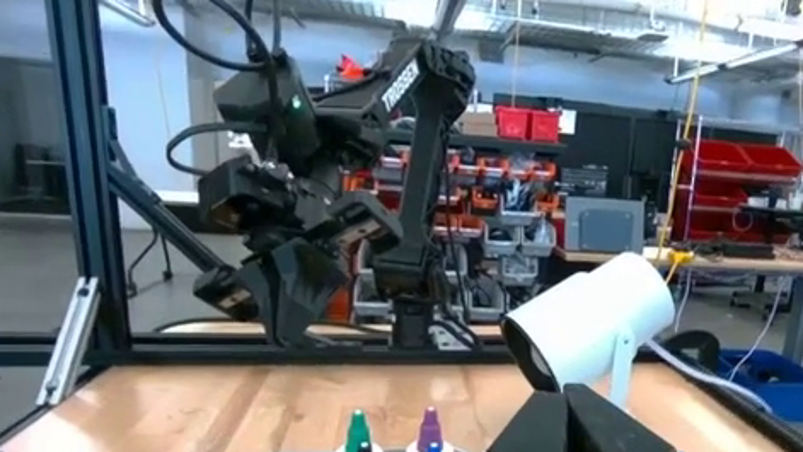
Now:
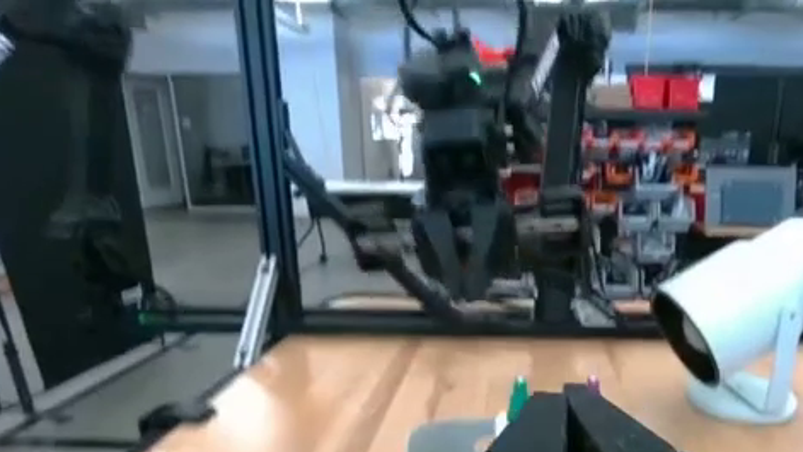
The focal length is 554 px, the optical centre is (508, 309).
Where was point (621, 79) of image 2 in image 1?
[488, 109]
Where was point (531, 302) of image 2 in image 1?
[388, 327]
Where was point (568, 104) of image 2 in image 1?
[429, 135]
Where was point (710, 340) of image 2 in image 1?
[552, 364]
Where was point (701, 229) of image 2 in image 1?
[561, 254]
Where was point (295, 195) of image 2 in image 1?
[127, 209]
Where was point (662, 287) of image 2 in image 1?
[511, 315]
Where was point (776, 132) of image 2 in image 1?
[629, 166]
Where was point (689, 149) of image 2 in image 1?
[550, 178]
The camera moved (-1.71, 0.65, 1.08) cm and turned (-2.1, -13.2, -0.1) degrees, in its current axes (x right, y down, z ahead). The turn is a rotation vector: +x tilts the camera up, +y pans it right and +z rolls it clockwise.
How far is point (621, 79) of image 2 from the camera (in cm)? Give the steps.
In image 1: (488, 109)
Lens distortion: small
Without the rotation = (488, 109) rotated by (2.1, 13.2, 0.1) degrees = (618, 82)
Shift in x = 618 - 621 = -3 px, too small to triangulate
Estimated depth ≈ 210.1 cm
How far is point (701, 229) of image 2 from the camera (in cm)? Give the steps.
In image 1: (561, 254)
Lens distortion: small
Without the rotation = (561, 254) rotated by (2.1, 13.2, 0.1) degrees = (696, 230)
Shift in x = 696 - 701 = -5 px, too small to triangulate
Estimated depth ≈ 216.0 cm
